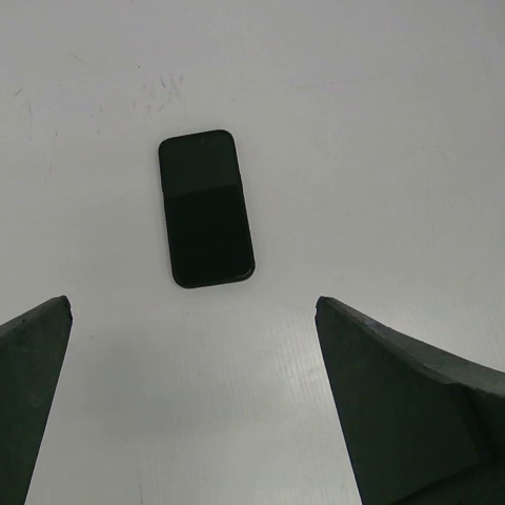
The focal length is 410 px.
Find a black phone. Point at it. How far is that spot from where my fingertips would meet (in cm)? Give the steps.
Where the fingertips would meet: at (192, 306), depth ≈ 14.9 cm
Black phone: at (205, 207), depth ≈ 38.8 cm
Forward = object depth − fingertip depth = 38.8 − 14.9 = 23.9 cm
Right of the fingertips ≈ 1.0 cm
Down from the fingertips ≈ -6.5 cm
Straight-line distance = √(forward² + right² + down²) = √(23.9² + 1.0² + (-6.5)²) = 24.8 cm
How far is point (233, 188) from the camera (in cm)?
39.0
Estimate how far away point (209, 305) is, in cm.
37.5
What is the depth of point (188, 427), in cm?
35.2
